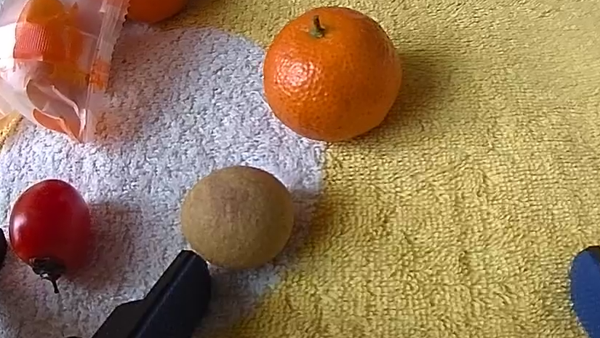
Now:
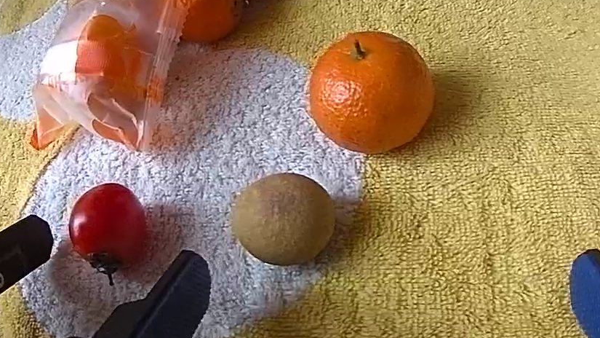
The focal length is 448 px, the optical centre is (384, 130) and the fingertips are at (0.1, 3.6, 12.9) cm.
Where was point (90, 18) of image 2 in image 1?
out of view
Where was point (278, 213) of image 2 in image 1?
[231, 213]
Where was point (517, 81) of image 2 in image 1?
[489, 61]
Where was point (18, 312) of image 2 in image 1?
out of view
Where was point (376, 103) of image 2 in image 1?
[337, 85]
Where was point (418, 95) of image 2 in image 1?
[384, 76]
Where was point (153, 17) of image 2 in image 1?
out of view
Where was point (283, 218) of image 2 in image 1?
[236, 218]
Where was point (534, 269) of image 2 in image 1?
[515, 269]
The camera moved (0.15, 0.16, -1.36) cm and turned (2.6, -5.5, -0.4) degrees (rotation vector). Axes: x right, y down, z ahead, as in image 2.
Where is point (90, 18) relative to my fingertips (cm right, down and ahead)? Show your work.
In image 1: out of view, so can't triangulate
Depth ≈ 14.2 cm
Right of the camera ≈ -11.3 cm
Down from the camera ≈ -4.3 cm
Offset = (right, down, depth) − fingertips = (-11.3, -4.3, 14.2) − (0.1, 3.6, 12.9) = (-11.4, -7.9, 1.3) cm
Between the fingers? no
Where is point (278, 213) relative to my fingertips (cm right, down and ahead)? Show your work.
In image 1: (231, 213)
Lens distortion: small
Corrected for the turn = (231, 213) rotated by (-2.6, 5.5, 0.4) degrees = (276, 231)
Parallax in y = 231 − 213 = 18 px
Pixels from centre = 231 − 130 = 101 px
Depth = (focal length × move down − pixels from centre × move ahead) ÷ parallax = (448 × 0.16 − 101 × (-1.36)) ÷ 18 = (71.68 − (-137.36)) ÷ 18 = 209.04 ÷ 18 = 11.6 cm
Right of the camera = (x − centre x) × depth ÷ focal length = (278 − 384) × 11.6 ÷ 448 = -2.7 cm
Down from the camera = (y − centre y) × depth ÷ focal length = (213 − 130) × 11.6 ÷ 448 = 2.1 cm
Offset = (right, down, depth) − fingertips = (-2.7, 2.1, 11.6) − (0.1, 3.6, 12.9) = (-2.8, -1.5, -1.3) cm
Between the fingers? maybe
